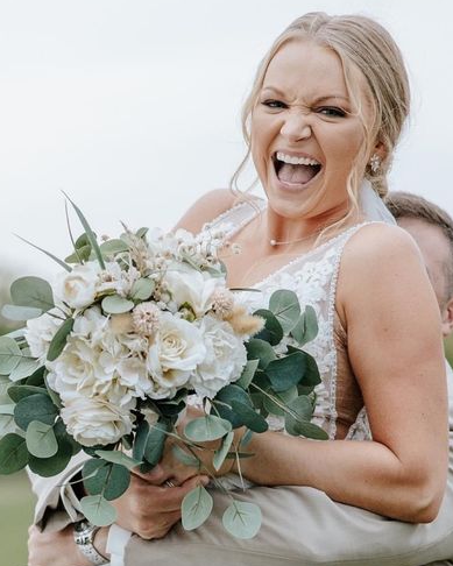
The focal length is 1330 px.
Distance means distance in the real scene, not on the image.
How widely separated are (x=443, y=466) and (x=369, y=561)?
12.2 inches

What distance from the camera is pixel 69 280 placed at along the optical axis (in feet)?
9.88

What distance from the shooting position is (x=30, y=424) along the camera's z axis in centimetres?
302

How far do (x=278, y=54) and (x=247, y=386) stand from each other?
114 centimetres

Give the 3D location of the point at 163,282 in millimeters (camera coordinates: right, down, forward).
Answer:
(-142, -1, 3012)

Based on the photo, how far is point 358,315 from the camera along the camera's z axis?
3.40m

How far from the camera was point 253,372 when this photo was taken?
304 centimetres

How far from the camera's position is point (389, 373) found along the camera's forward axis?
3328 mm

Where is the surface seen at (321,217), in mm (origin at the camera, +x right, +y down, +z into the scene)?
(272, -187, 3807)

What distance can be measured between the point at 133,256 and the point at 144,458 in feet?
1.52

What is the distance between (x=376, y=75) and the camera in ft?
12.1

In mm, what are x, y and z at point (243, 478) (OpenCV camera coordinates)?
(44, 494, 3362)

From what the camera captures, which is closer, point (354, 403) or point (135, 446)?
point (135, 446)

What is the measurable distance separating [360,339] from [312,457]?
32 centimetres

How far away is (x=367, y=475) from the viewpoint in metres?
3.31

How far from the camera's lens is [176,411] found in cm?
303

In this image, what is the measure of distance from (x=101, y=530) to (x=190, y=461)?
0.51 m

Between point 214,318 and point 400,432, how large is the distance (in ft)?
2.02

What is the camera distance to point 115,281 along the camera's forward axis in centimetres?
299

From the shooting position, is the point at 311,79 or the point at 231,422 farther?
the point at 311,79
